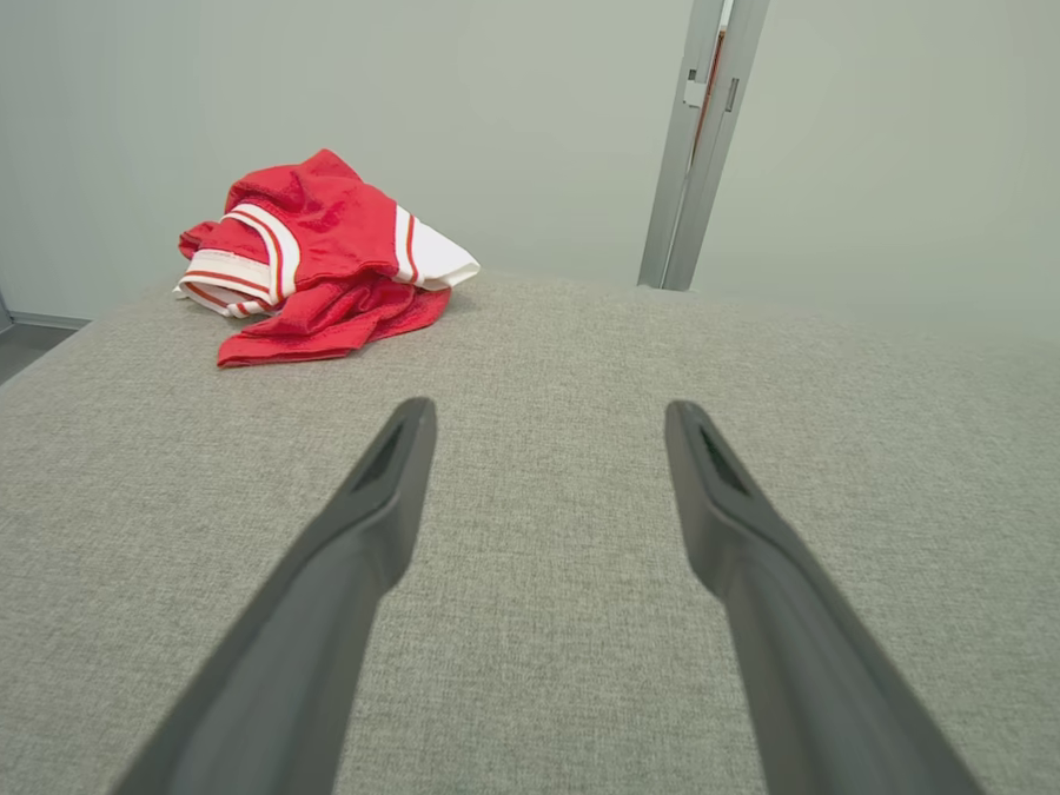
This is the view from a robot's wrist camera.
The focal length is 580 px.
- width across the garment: 150 millimetres
